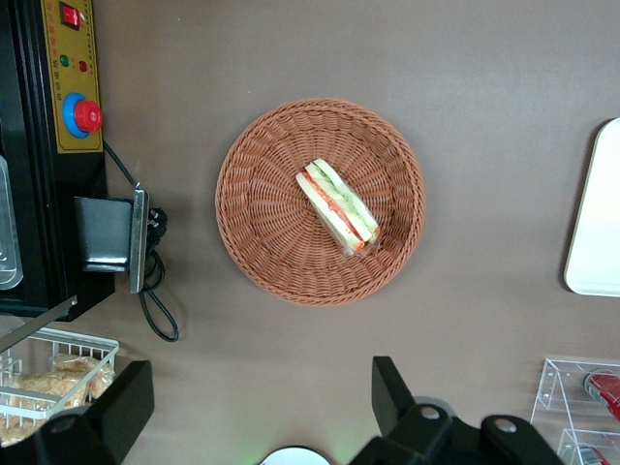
If the cream tray at 596,223 were picked up and set down at the red button at 82,114, which way would it have moved across the image: left or right?
Left.
Does the red button at 82,114 need to move down or up in the image so that it reaches the round reddish-brown wicker basket at 252,213?
Down.
If the robot picked up the round reddish-brown wicker basket at 252,213, which horizontal direction would it need to carry it to reach the cream tray at 596,223?
Right.
Pick the cream tray at 596,223 as your reference: is the sandwich at 337,207 to the left or to the right in the frame?
Left.
